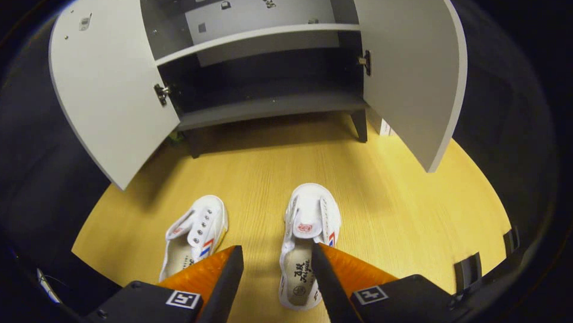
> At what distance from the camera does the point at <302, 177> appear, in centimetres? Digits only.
41.8
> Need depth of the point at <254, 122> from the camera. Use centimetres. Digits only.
63.7
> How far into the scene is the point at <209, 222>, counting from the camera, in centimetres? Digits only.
28.7
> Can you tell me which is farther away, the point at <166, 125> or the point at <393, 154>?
point at <393, 154>
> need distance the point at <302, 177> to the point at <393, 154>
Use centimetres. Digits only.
24.6
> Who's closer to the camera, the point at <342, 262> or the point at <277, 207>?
point at <342, 262>
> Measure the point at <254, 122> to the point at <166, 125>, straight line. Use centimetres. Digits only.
31.7
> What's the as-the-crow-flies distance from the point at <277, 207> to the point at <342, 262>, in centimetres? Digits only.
26.3
